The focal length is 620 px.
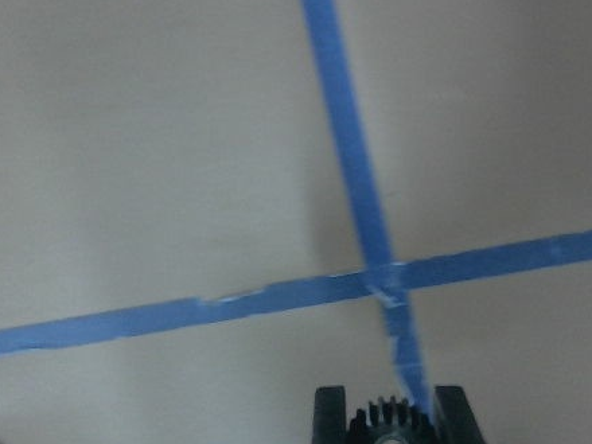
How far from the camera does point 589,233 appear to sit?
193mm

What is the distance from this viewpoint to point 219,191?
0.21 meters

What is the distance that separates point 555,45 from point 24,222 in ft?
0.59

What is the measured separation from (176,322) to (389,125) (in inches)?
3.85

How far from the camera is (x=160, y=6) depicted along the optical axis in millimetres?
196

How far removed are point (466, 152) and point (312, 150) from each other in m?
0.05

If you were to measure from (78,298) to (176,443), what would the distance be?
62 mm

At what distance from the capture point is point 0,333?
0.23 metres

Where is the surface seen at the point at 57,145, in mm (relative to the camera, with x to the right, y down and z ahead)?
(-78, -25, 210)

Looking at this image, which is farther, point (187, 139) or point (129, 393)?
point (129, 393)

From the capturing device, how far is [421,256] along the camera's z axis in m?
0.20

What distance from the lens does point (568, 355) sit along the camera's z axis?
0.20 meters

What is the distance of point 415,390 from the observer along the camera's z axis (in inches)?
8.32

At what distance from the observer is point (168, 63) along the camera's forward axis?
20.0cm

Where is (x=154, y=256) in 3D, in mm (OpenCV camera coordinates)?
(-47, 11, 214)

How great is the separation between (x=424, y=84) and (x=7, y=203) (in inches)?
5.65

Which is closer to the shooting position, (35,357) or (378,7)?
(378,7)

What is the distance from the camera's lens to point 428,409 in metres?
0.21

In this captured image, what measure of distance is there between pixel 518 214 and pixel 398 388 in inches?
2.80

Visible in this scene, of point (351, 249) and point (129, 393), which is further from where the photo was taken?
point (129, 393)

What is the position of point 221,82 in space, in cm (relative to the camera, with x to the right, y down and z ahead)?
(-2.4, -4.4, 19.9)
